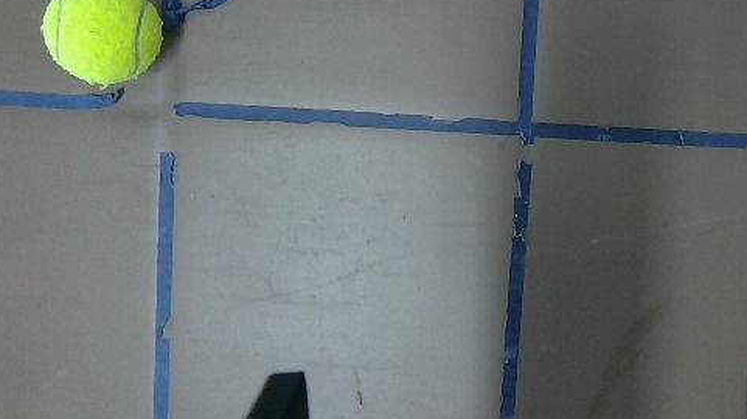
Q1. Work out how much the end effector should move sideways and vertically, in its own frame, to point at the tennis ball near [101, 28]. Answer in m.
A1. left: 0.23 m; up: 0.09 m

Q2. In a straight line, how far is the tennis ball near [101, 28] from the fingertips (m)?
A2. around 0.36 m

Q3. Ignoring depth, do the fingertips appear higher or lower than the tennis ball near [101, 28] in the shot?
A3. lower

